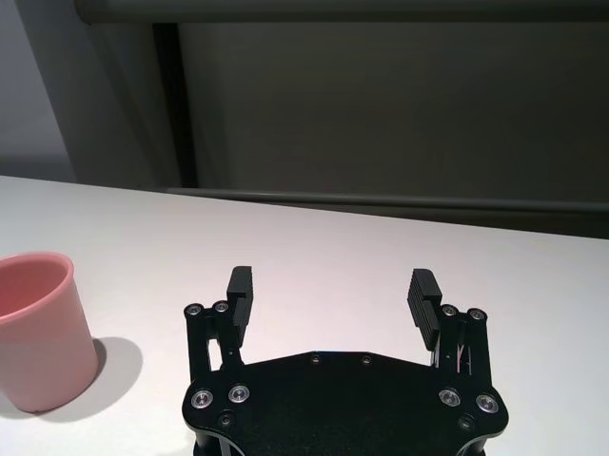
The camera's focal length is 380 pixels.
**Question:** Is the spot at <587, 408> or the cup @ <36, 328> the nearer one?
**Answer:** cup @ <36, 328>

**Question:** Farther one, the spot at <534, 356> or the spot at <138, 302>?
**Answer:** spot at <138, 302>

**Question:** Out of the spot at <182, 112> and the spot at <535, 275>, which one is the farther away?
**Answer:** spot at <182, 112>

